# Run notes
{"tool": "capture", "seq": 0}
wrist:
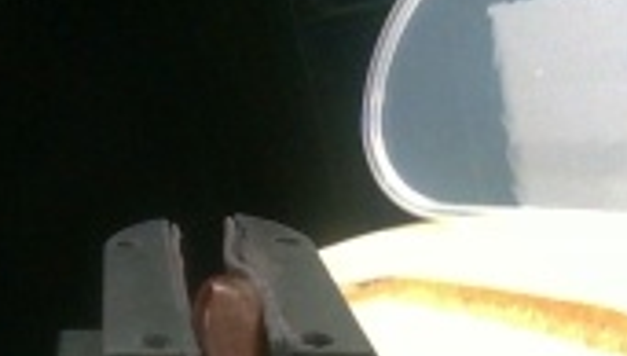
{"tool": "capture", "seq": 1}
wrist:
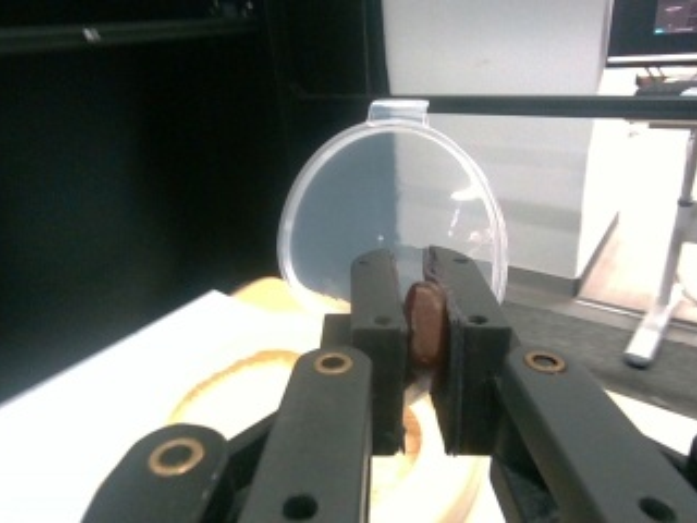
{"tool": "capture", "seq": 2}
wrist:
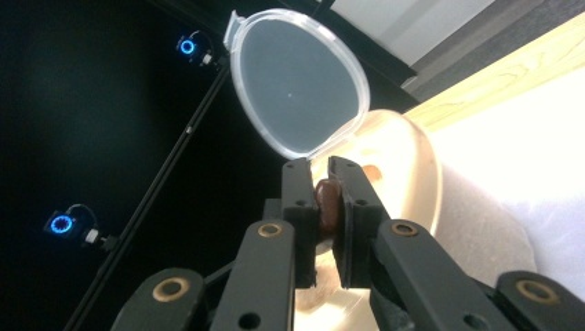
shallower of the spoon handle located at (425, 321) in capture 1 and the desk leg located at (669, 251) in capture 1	The spoon handle.
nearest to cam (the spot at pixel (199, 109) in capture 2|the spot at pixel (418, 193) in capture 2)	The spot at pixel (418, 193) in capture 2.
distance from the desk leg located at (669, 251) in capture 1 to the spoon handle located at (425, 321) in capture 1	2.2 m.
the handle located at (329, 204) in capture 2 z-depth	0.1 m.
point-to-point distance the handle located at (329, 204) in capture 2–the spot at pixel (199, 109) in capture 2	1.3 m.
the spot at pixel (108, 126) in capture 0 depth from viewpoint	1.4 m.
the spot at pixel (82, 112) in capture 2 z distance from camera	1.1 m.
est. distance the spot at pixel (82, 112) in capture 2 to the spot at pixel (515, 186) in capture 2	1.3 m.
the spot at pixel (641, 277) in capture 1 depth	2.0 m.
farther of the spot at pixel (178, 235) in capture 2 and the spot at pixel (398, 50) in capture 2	The spot at pixel (398, 50) in capture 2.
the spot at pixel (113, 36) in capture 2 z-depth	1.2 m.
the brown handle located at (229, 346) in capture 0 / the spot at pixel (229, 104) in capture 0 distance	1.5 m.
